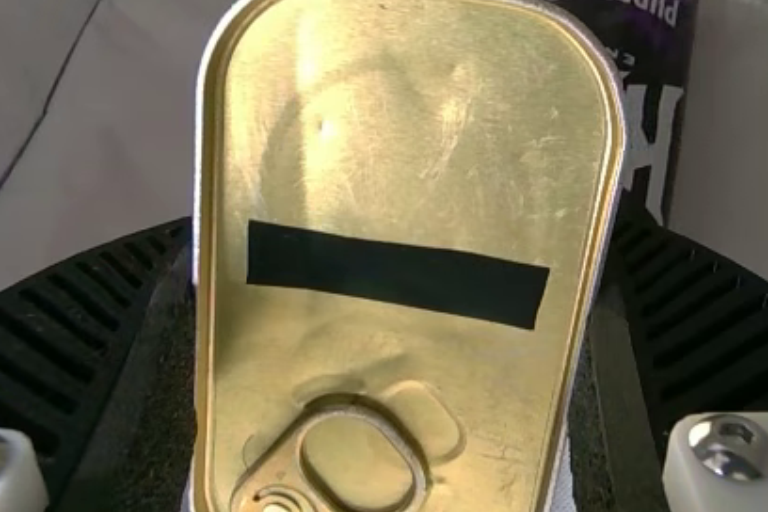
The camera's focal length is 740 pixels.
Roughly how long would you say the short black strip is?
3.9cm
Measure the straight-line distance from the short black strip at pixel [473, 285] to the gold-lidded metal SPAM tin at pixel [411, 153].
1.9cm
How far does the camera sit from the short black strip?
9.7cm
